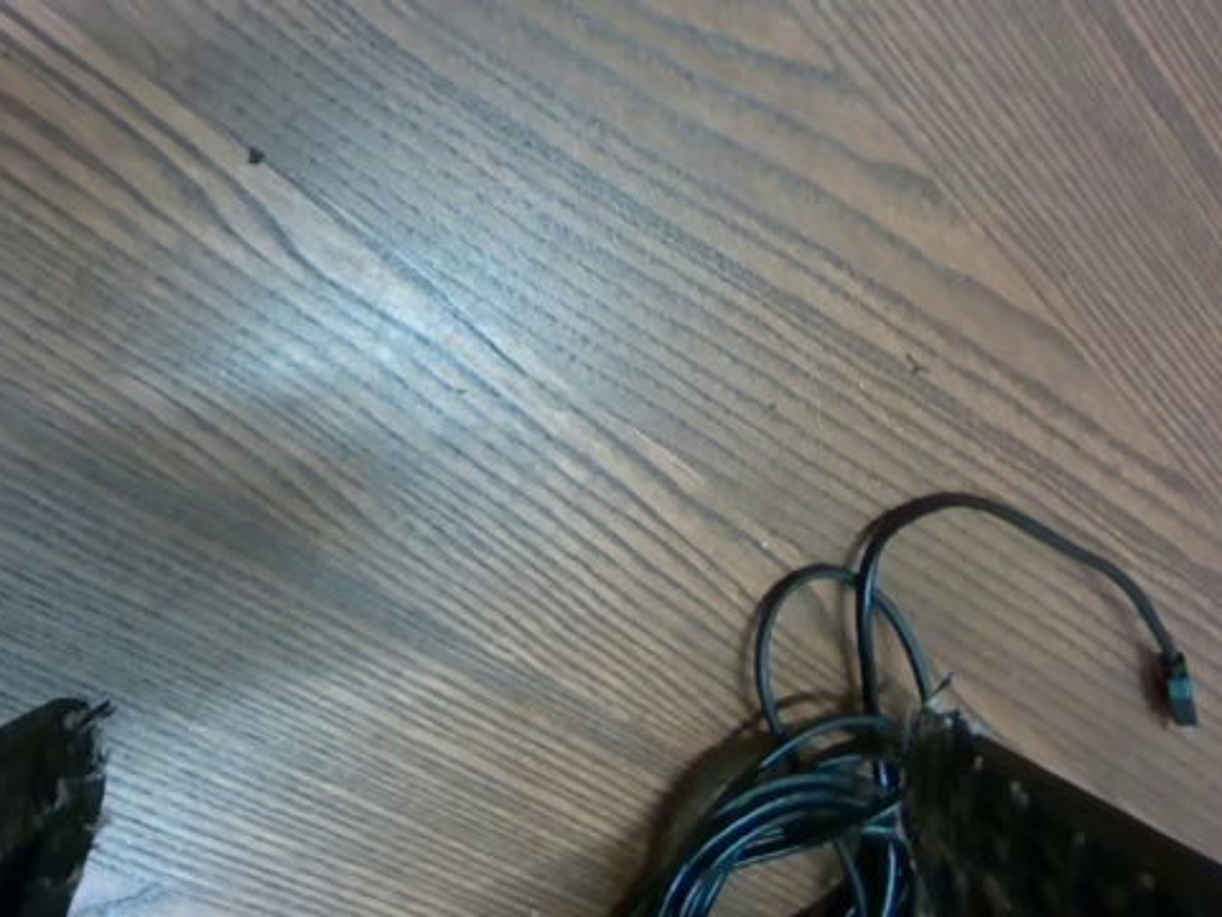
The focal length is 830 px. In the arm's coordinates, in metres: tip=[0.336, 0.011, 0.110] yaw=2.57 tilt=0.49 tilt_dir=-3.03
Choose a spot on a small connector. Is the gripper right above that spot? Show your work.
Small connector: at (1179, 683)
Spot straight below the gripper: (329, 524)
Error right in the picture ≈ 0.343 m
Error up in the picture ≈ -0.093 m
Picture right, in the arm's axes = (cos(yaw), sin(yaw)) = (cos(2.57), sin(2.57)) = (-0.841, 0.541)
Picture up, in the arm's axes = (-sin(yaw), cos(yaw)) = (-0.541, -0.841)
Move = error right × picture right + error up × picture up = 0.343 × (-0.841, 0.541) + (-0.093) × (-0.541, -0.841) = (-0.238, 0.264) m
Target = tip + move = (0.336, 0.011) + (-0.238, 0.264) = (0.098, 0.275) m
Length of the move = √((-0.238)² + 0.264²) = 0.355 m
Lined up (within 0.02 m)? 0.355 ≥ 0.02, so no
